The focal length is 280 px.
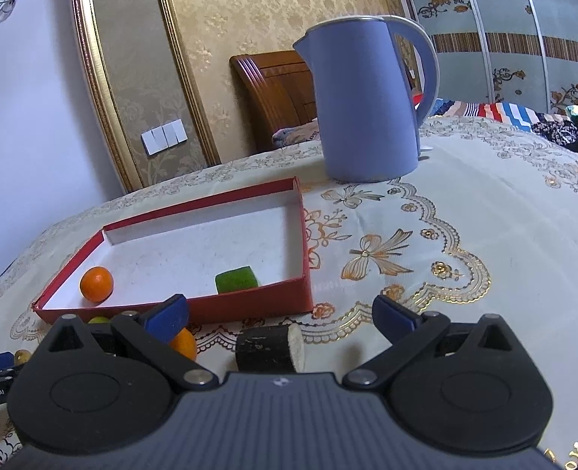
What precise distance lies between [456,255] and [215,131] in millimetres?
1131

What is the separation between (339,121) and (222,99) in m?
0.955

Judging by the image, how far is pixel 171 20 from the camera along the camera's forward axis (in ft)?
2.615

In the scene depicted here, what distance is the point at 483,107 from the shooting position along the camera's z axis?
1.608 meters

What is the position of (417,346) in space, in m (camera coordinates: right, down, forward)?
(0.036, 0.031, 0.068)

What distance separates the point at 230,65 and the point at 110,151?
674 millimetres

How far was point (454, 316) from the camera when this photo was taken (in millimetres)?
156

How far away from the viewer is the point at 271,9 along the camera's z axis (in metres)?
1.150

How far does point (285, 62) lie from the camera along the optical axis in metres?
1.224

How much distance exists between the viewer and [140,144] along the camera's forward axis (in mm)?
884

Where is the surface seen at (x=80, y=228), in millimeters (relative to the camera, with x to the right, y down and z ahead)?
(-503, -13, 537)

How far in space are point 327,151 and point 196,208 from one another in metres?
0.207

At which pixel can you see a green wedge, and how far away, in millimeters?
(236, 279), 198 millimeters

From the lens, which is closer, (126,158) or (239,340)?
(239,340)

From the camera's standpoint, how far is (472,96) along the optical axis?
2474 millimetres

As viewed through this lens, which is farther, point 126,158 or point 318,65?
point 126,158

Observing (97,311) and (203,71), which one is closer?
(97,311)

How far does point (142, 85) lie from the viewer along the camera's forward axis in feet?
2.715
